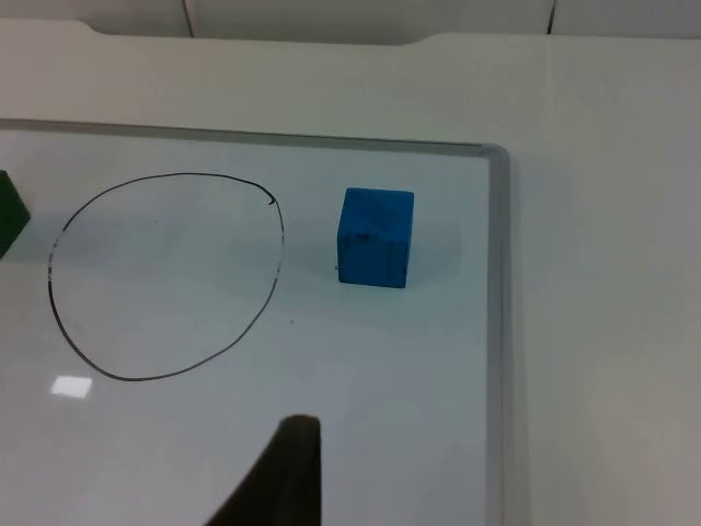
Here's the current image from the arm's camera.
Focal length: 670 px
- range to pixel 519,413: 41 cm
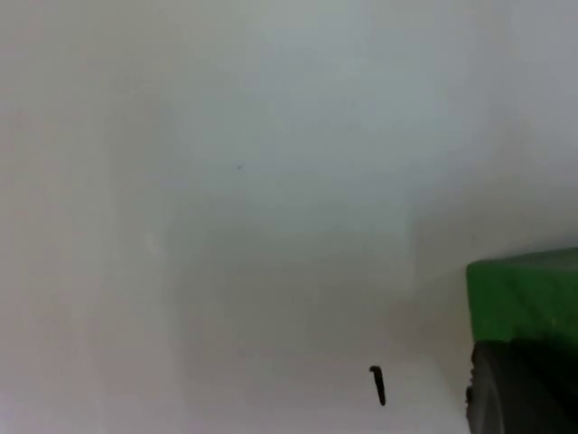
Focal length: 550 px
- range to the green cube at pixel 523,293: 12 cm
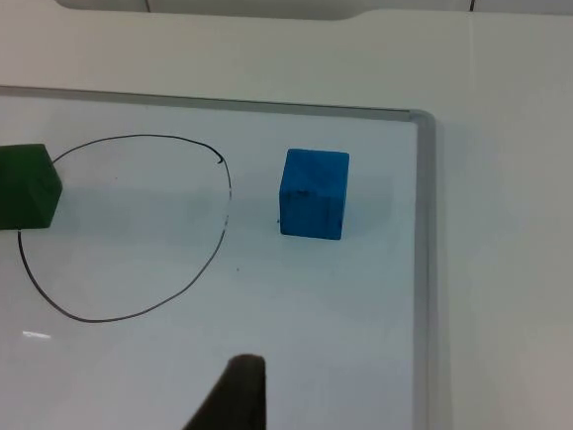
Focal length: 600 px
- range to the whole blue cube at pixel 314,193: 44 cm
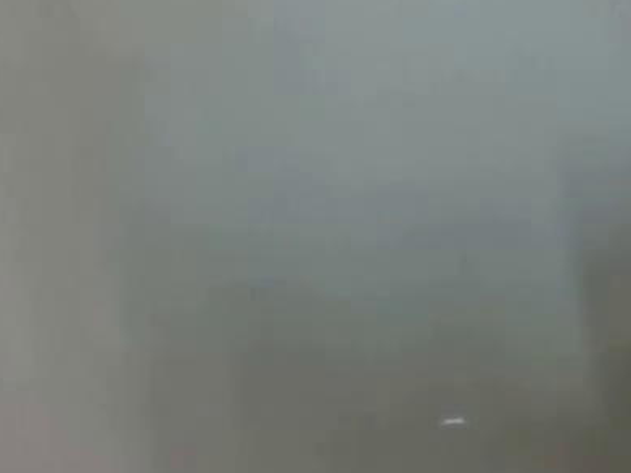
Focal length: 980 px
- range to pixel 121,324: 14 cm
